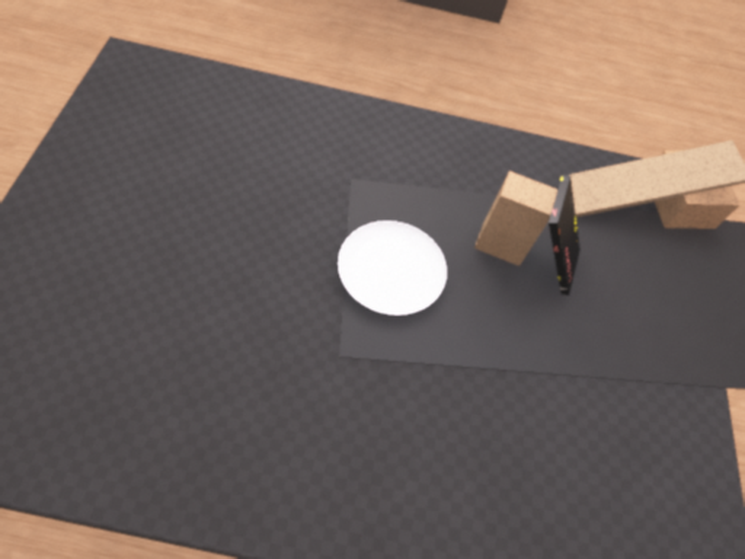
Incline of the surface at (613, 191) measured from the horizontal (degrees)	22 deg
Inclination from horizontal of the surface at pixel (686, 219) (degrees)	90 deg
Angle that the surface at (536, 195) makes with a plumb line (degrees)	90 deg
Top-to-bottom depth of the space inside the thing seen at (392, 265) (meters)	0.01m
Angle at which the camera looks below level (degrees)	58 deg
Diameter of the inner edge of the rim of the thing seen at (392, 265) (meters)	0.13m
